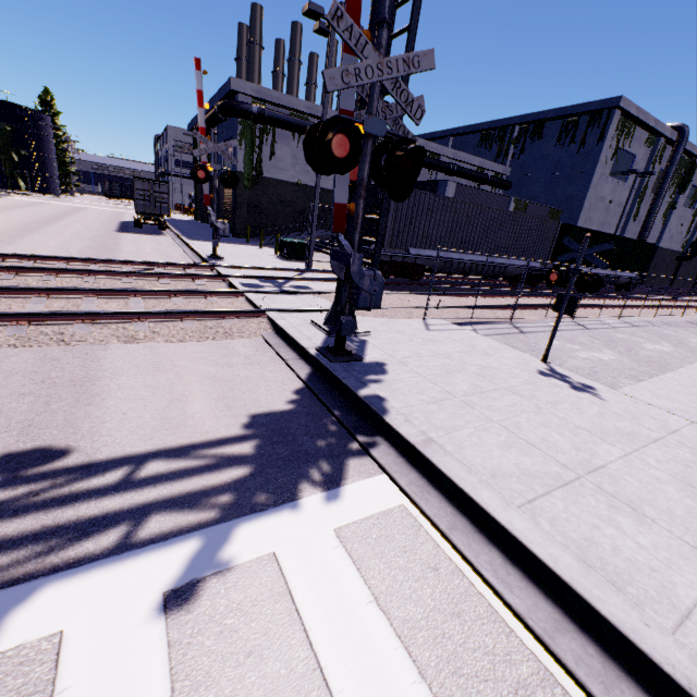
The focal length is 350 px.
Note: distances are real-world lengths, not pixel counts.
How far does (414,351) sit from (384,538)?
15.7 feet

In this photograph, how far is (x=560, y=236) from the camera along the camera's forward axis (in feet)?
70.8

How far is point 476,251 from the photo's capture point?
18.0m

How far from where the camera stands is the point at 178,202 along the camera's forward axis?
71375mm

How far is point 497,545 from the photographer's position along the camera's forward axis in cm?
324

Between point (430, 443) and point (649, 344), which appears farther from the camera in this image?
point (649, 344)

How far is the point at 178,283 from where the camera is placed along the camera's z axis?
11227 millimetres

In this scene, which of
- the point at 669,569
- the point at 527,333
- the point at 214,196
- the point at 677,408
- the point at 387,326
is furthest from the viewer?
the point at 214,196

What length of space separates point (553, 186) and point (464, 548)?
42.8 metres

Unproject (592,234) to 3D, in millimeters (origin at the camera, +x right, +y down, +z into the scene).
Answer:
(15851, -7378, 22594)

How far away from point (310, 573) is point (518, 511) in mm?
2055

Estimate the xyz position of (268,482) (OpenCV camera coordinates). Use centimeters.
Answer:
(-85, 142, 369)

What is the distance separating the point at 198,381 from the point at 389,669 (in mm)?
4484

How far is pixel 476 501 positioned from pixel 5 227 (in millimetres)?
25668

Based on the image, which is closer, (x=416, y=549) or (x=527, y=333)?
(x=416, y=549)

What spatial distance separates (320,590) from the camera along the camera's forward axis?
269cm

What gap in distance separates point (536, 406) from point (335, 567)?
4384mm

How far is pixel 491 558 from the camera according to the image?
3102 mm

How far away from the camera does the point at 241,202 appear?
27.5m

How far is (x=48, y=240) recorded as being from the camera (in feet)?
53.6

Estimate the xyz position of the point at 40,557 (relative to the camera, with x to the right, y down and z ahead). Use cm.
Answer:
(-233, 158, 264)

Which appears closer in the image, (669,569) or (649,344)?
(669,569)

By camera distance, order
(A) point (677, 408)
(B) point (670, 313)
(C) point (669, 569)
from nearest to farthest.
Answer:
(C) point (669, 569), (A) point (677, 408), (B) point (670, 313)
